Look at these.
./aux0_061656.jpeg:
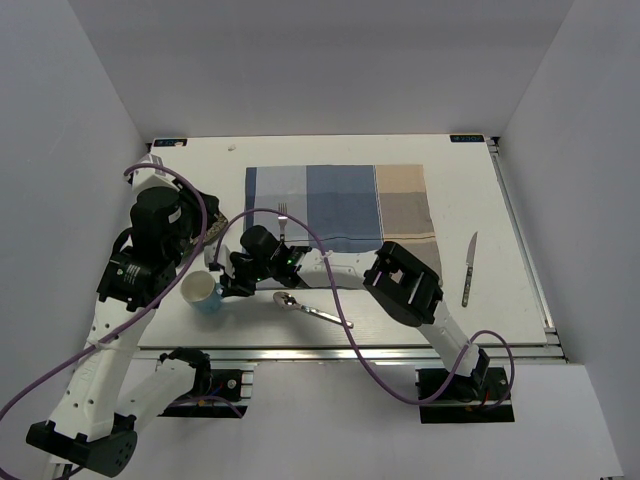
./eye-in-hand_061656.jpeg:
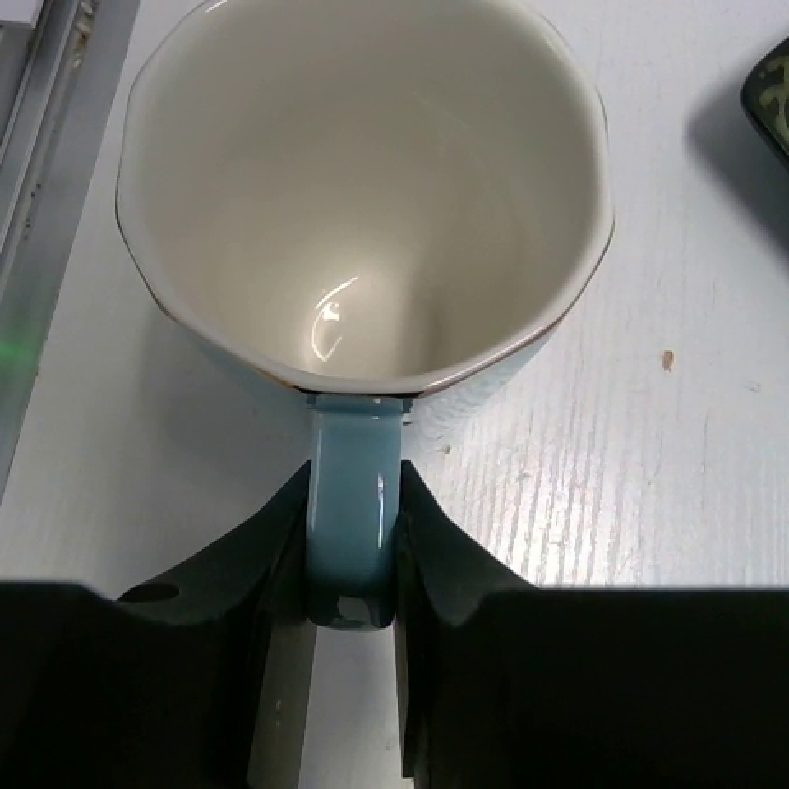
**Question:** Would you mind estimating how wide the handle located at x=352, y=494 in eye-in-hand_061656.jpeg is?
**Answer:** 1.5 cm

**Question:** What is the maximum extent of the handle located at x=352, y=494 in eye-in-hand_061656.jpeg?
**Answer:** 3.8 cm

